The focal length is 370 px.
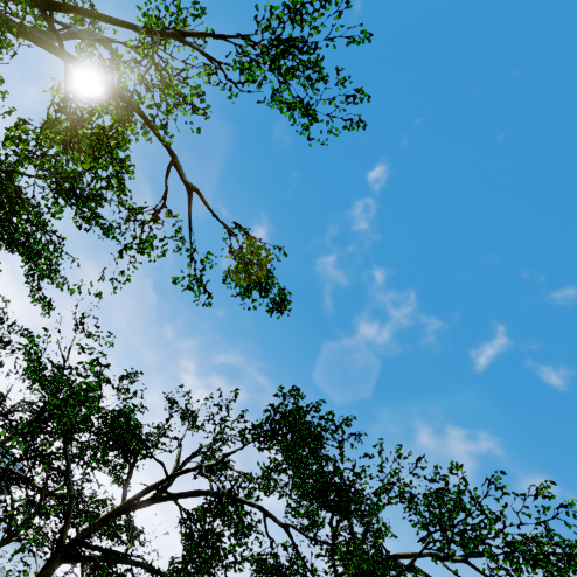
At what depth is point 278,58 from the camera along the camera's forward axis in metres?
16.3

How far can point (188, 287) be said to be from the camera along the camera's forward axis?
20.7 metres

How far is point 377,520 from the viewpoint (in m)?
33.8

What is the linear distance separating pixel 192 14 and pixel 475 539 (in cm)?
3183

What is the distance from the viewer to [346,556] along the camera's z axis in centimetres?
1185

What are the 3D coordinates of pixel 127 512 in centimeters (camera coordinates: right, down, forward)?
(-577, 804, 1298)

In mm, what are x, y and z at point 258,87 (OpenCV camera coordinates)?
(-1160, -7634, 14693)

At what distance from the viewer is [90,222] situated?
13.6m

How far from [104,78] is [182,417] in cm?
1693

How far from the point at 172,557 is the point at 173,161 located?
703 inches

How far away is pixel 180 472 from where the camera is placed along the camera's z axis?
1292cm

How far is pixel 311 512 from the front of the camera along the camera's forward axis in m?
25.6

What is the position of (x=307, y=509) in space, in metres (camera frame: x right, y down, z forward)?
(1.36, 16.24, 26.49)

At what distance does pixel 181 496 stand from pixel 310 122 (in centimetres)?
1665

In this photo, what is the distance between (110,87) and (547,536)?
4162 cm

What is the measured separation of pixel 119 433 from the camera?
13768 millimetres

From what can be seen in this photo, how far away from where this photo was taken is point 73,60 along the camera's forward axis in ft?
58.0

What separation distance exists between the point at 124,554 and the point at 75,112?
61.2ft
